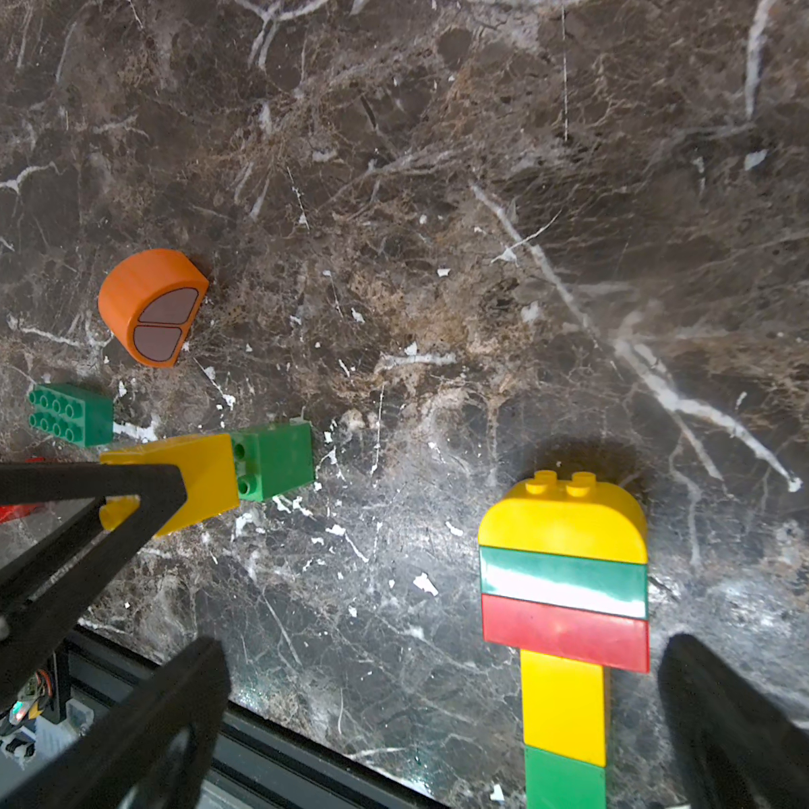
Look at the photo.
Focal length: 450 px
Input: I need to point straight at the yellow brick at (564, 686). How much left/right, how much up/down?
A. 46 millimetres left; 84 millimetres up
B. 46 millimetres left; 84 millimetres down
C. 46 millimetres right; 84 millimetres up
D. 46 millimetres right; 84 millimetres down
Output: D. 46 millimetres right; 84 millimetres down
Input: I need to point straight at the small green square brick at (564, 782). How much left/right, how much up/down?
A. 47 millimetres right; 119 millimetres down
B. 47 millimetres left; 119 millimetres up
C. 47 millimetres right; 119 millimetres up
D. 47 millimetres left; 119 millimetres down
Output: A. 47 millimetres right; 119 millimetres down
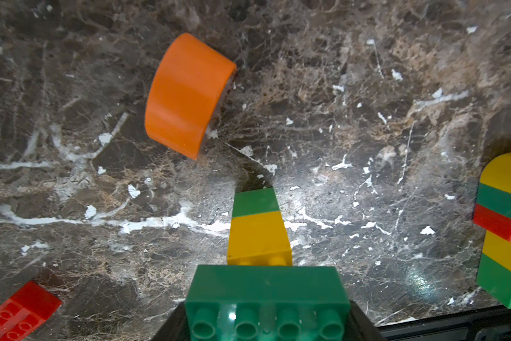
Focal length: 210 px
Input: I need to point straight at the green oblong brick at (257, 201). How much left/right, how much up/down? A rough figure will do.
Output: 5 millimetres left; 14 millimetres up.
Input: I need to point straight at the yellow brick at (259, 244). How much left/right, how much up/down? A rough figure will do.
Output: 3 millimetres left; 16 millimetres up.
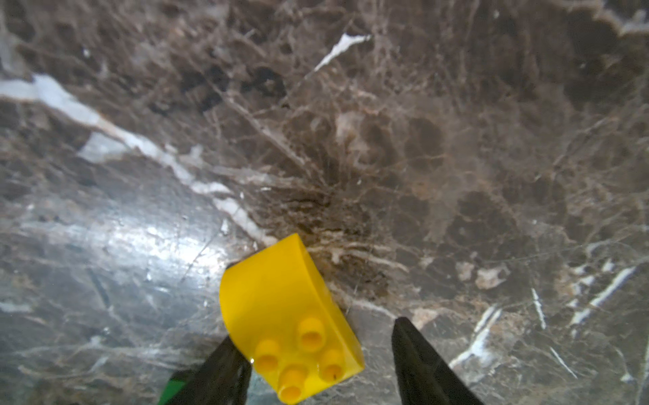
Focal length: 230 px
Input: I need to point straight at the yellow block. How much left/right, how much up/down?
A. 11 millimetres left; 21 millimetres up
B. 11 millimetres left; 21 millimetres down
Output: A. 11 millimetres left; 21 millimetres up
